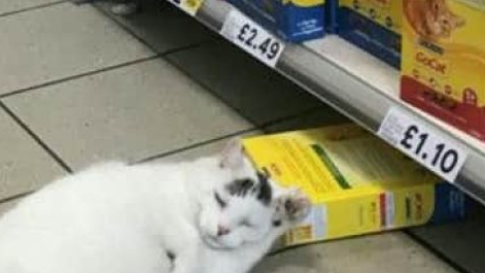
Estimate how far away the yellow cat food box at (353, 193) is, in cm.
252.5
